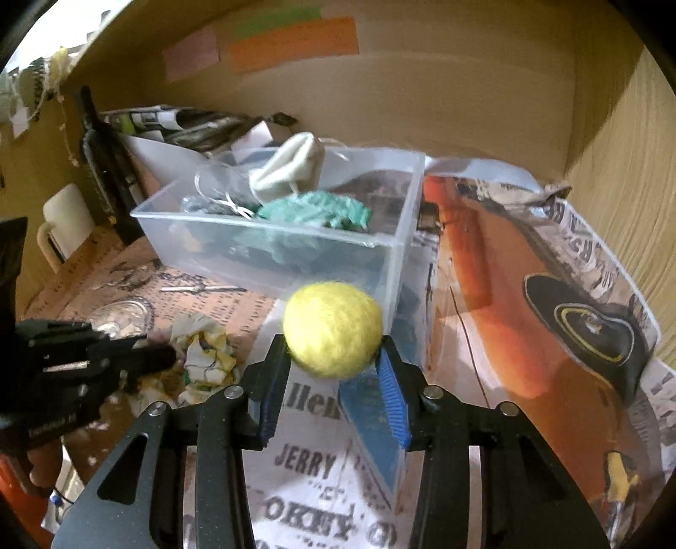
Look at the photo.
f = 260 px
<question>What's the actual width across the fuzzy yellow ball? Roughly is fine.</question>
<answer>42 mm.</answer>
<question>What's the distance to the fuzzy yellow ball from the camera position? Roughly is fine.</question>
<answer>95 mm.</answer>
